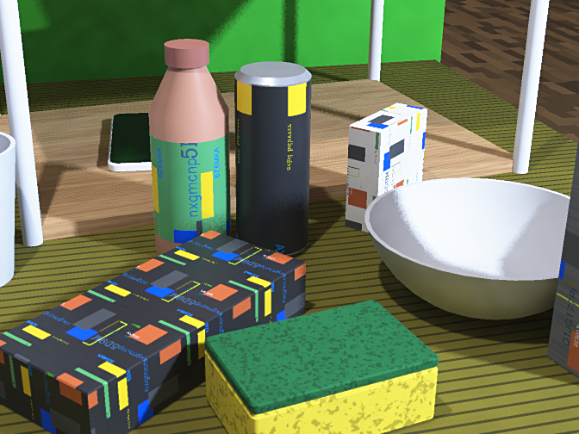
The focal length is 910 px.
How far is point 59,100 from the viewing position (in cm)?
101.5

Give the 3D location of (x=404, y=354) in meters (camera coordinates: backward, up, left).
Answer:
(-0.468, -0.071, -0.059)

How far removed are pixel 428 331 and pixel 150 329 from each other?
0.178 metres

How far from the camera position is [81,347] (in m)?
0.474

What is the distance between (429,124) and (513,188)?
265 millimetres

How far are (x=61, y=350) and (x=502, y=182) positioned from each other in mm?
345

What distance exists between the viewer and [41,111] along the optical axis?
938 mm

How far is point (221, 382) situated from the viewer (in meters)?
0.465

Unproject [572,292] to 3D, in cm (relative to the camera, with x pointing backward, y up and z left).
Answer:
(-51.1, -4.2, -15.9)

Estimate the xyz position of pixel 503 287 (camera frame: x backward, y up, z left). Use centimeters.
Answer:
(-52.4, -4.0, -12.3)

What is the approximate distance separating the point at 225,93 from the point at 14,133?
1.304ft

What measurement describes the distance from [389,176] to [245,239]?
122mm

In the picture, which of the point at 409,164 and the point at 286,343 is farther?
the point at 409,164

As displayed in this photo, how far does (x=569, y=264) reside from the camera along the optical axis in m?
0.509

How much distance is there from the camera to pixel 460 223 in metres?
0.661

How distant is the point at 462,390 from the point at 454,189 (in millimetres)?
196

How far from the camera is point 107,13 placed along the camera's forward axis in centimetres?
107.9

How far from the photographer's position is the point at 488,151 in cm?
84.1

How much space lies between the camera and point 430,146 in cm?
85.0
